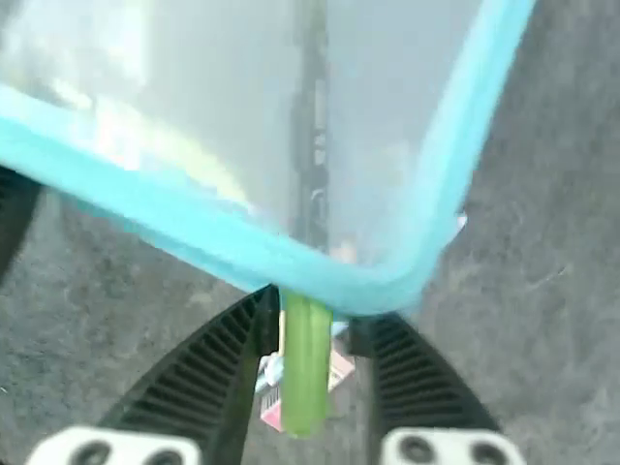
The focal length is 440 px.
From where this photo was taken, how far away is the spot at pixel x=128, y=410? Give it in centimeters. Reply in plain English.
The range from the camera to the spot at pixel x=128, y=410 is 8.3 centimeters.
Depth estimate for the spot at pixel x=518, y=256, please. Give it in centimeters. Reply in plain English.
The distance between the lens and the spot at pixel x=518, y=256 is 23.6 centimeters.
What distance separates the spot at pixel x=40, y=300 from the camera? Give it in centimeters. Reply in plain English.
Seen from the camera, the spot at pixel x=40, y=300 lies at a depth of 23.8 centimeters.
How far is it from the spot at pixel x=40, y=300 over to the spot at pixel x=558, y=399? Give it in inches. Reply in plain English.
The distance of the spot at pixel x=40, y=300 from the spot at pixel x=558, y=399 is about 11.8 inches.
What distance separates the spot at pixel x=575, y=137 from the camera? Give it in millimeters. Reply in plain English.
The spot at pixel x=575, y=137 appears at a camera distance of 219 millimeters.
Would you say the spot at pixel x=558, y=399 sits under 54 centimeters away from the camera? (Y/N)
Y
